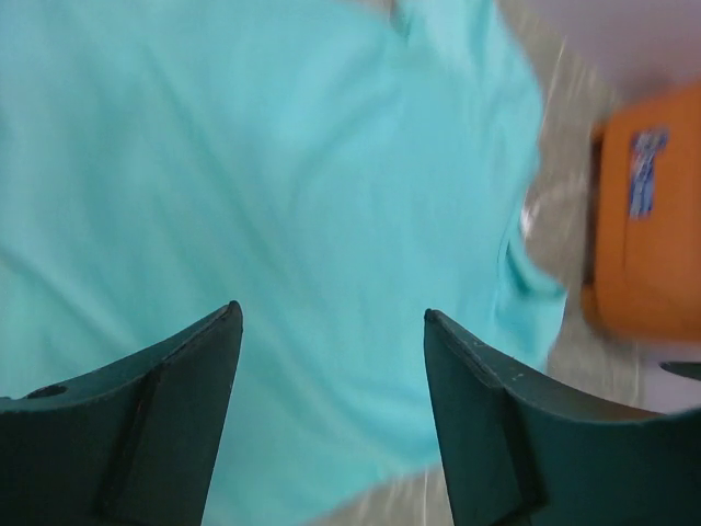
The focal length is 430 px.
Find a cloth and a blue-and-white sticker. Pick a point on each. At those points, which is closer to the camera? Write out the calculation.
Cloth: at (320, 163), depth ≈ 36.1 cm
Blue-and-white sticker: at (648, 143), depth ≈ 56.8 cm
Depths: 36.1 < 56.8
Closer: cloth
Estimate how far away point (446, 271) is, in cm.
44.6
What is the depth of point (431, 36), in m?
0.449
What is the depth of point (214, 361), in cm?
11.9
